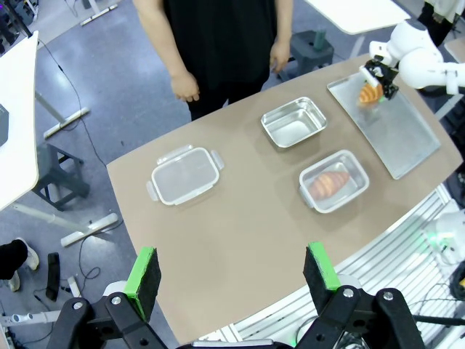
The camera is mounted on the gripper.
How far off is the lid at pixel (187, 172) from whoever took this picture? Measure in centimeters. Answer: Looks like 76.9 cm.
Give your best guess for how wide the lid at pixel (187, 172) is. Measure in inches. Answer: Best guess: 8.0 in.
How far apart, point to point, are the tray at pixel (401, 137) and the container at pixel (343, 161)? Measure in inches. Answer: 11.3 in
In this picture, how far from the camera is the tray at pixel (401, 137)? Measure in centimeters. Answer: 79.4 cm.
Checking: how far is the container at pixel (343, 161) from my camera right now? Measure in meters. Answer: 0.745 m.
